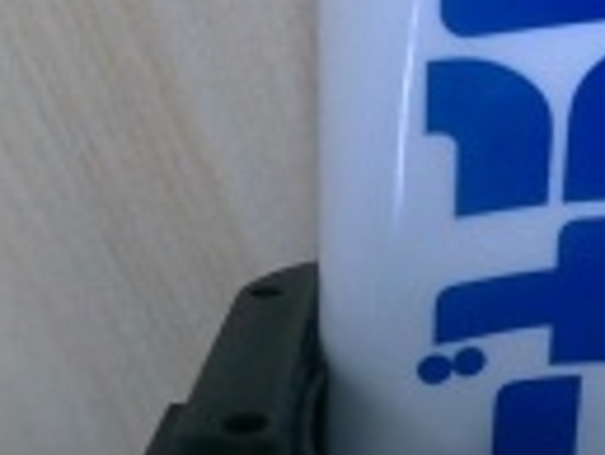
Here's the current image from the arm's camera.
Prompt: How far from the camera would you say the surface at x=152, y=53 is?
Response: 11.1 cm

Prompt: Of the two, the surface at x=494, y=354 and the surface at x=49, y=443, which is closest to the camera?
Response: the surface at x=494, y=354

Prompt: Estimate the distance from the camera to the white tube at x=551, y=189.
Response: 6.8 cm

Prompt: Tell me the distance from the viewpoint to the surface at x=91, y=269.
Response: 11.3 cm

Prompt: From where this photo was taken, how far away is the surface at x=222, y=433?
Response: 6.8 cm

Prompt: In terms of distance from the camera, by what margin does the surface at x=100, y=161 exceed the surface at x=246, y=429?
Response: 4.2 cm

Prompt: Give the 3D distance separating the surface at x=246, y=429 and the white tube at x=551, y=189.
Response: 2.6 cm

